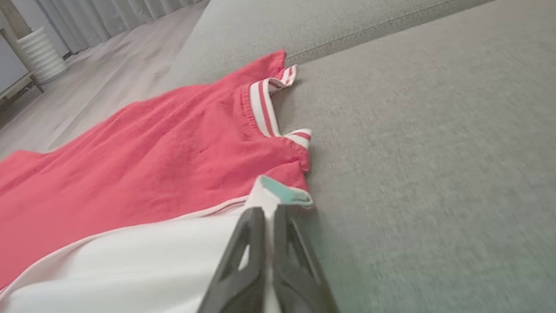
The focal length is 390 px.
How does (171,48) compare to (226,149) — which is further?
(171,48)

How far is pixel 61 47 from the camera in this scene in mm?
3657

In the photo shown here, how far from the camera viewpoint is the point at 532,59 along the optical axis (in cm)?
24.7

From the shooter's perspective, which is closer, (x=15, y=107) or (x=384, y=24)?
(x=384, y=24)

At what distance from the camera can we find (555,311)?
0.128 m

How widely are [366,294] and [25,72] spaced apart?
3179 mm

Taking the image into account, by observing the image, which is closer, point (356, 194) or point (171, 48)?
point (356, 194)

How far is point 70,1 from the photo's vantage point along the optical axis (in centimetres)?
350.0

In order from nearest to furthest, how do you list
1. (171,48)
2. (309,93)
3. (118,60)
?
(309,93)
(171,48)
(118,60)

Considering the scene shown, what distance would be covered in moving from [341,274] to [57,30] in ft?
13.862

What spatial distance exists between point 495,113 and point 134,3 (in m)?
3.776

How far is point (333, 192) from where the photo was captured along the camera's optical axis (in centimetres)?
20.5

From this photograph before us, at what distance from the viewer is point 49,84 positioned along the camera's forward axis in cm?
299.0

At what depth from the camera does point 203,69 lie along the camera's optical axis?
0.604 meters

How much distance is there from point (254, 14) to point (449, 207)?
57.7cm

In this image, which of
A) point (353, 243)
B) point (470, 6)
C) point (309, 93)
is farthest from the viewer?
point (470, 6)

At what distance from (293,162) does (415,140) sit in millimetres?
67

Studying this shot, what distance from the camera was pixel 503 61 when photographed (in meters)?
0.255

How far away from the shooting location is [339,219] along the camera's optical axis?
0.617 ft

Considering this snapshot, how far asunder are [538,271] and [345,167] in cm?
10.3

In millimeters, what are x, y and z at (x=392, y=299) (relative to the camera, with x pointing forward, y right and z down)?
(149, 44, 55)

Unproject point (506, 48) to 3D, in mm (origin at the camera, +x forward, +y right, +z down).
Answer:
(270, 151, -71)

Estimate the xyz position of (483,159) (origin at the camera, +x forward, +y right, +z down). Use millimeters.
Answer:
(191, 98, 2)
